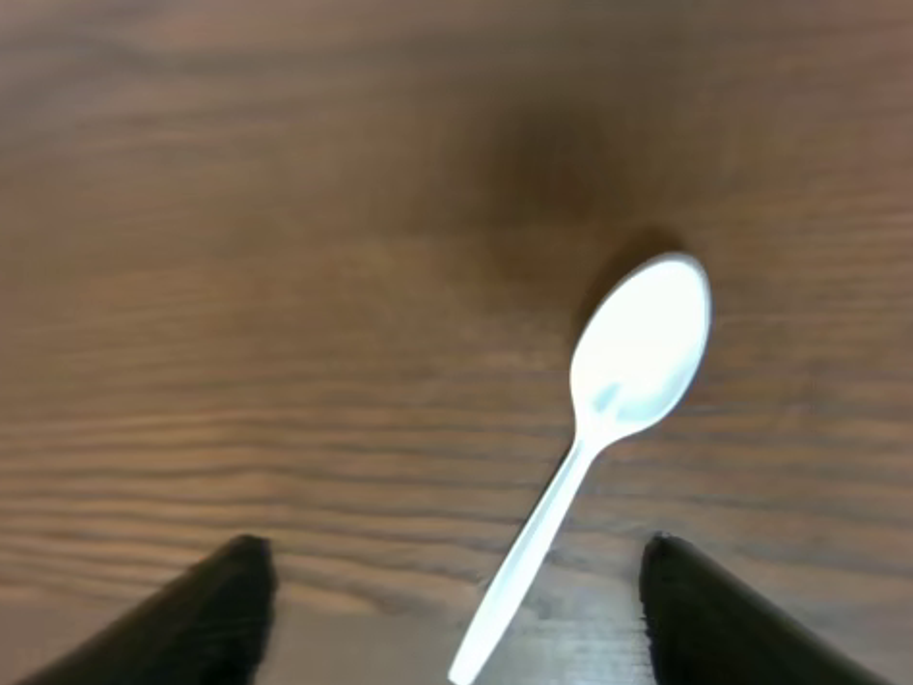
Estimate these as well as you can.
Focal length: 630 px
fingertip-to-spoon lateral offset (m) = 0.06 right
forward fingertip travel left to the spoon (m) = 0.12
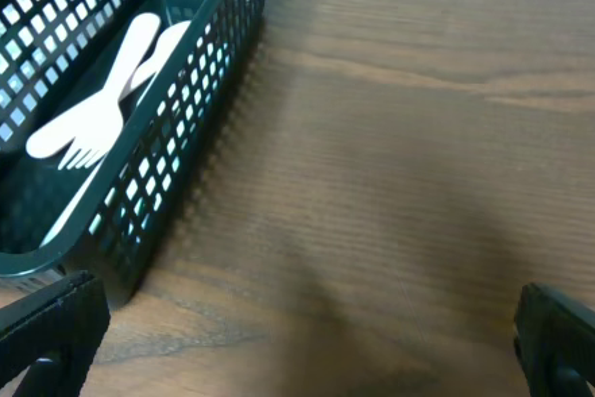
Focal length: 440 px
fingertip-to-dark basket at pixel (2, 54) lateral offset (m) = 0.17 left
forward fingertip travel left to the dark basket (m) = 0.17
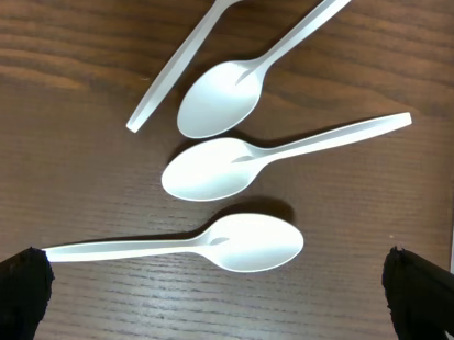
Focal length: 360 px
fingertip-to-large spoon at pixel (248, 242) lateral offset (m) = 0.02 right
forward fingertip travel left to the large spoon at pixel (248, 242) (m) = 0.10
